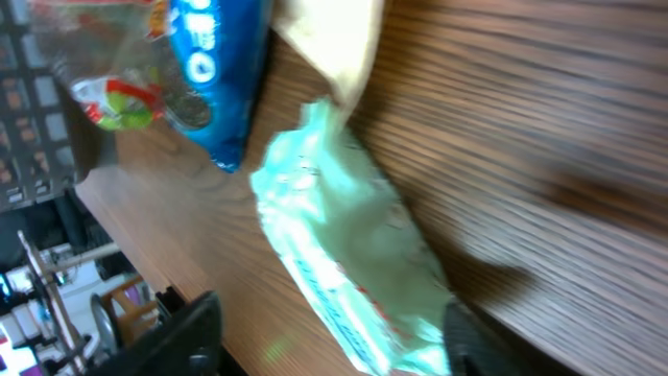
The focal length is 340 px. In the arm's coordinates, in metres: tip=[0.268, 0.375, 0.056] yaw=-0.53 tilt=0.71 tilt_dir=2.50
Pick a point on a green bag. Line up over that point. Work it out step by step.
Green bag: pixel (356, 255)
Spot straight below the gripper: (417, 240)
Offset right in the image ≈ -0.012 m
Offset up in the image ≈ -0.001 m
Image right, in the arm's axes = (cos(yaw), sin(yaw)) = (cos(-0.53), sin(-0.53)) = (0.863, -0.506)
Image up, in the arm's axes = (-sin(yaw), cos(yaw)) = (0.506, 0.863)
Move = offset right × image right + offset up × image up = -0.012 × (0.863, -0.506) + (-0.001) × (0.506, 0.863) = (-0.011, 0.005) m
Goal = tip + move = (0.268, 0.375) + (-0.011, 0.005) = (0.257, 0.380) m
Distance to move = √((-0.011)² + 0.005²) = 0.012 m
Lined up already (within 0.02 m)? 0.012 < 0.02, so yes
